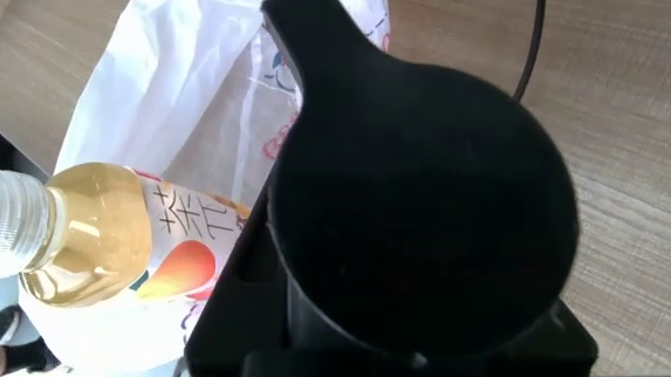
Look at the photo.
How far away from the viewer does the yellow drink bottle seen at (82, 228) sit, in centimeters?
It's roughly 16.5 centimeters from the lens.

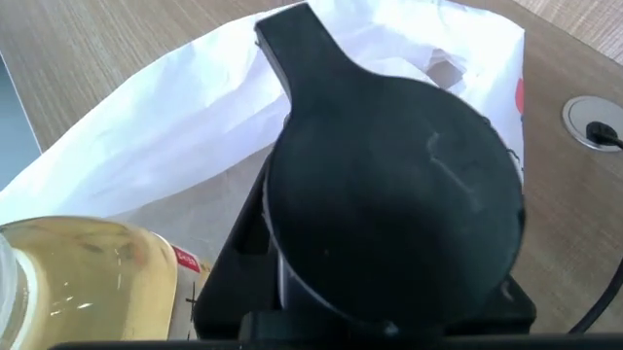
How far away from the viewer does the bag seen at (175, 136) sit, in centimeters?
It's roughly 23.6 centimeters from the lens.

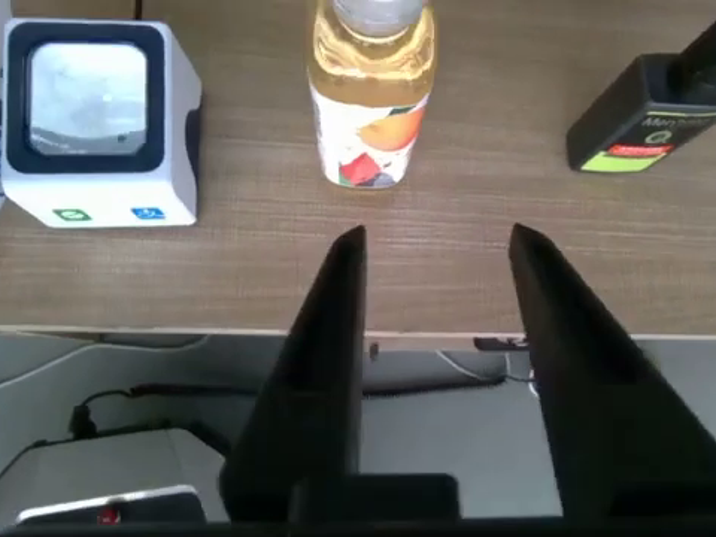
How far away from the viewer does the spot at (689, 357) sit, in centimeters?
It's roughly 107.8 centimeters from the lens.

